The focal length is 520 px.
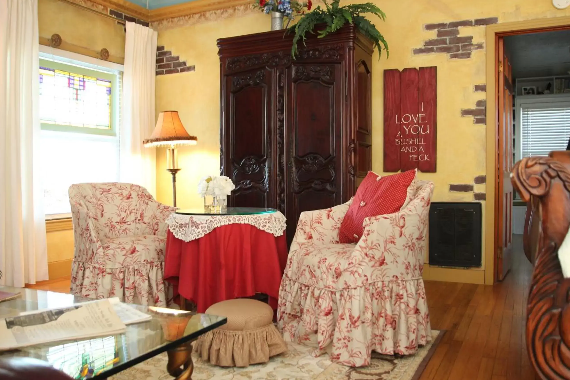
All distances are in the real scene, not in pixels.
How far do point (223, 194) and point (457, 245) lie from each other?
217 cm

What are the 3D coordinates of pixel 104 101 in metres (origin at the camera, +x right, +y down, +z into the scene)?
(-1.95, -0.96, 5.65)

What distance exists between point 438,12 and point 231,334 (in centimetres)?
349

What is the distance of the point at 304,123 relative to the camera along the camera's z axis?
460cm

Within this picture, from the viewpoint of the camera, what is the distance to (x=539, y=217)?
4.65 feet

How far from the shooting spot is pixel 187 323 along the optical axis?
1.71 metres

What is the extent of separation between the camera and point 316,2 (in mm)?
5201

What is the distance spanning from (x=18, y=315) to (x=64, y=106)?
3846mm

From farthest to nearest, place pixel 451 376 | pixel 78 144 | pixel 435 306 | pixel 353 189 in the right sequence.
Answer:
pixel 78 144
pixel 353 189
pixel 435 306
pixel 451 376

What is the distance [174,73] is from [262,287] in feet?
11.6

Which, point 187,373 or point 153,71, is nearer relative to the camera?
point 187,373

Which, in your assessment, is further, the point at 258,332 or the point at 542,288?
the point at 258,332

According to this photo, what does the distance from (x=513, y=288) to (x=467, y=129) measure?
4.58 ft

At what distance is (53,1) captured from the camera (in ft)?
16.5

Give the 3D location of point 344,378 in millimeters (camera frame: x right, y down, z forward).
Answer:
(271, 863, 2371)

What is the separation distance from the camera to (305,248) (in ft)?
9.90

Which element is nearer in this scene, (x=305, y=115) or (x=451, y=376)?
(x=451, y=376)

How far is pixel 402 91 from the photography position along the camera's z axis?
475cm

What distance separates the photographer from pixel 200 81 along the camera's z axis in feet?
19.2

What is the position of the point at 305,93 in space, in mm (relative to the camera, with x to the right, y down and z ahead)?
(182, -851, 4600)

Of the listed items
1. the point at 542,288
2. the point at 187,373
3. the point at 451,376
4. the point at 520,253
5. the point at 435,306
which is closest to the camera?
the point at 542,288

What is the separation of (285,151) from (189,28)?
223cm

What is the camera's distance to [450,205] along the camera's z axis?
4.47 metres
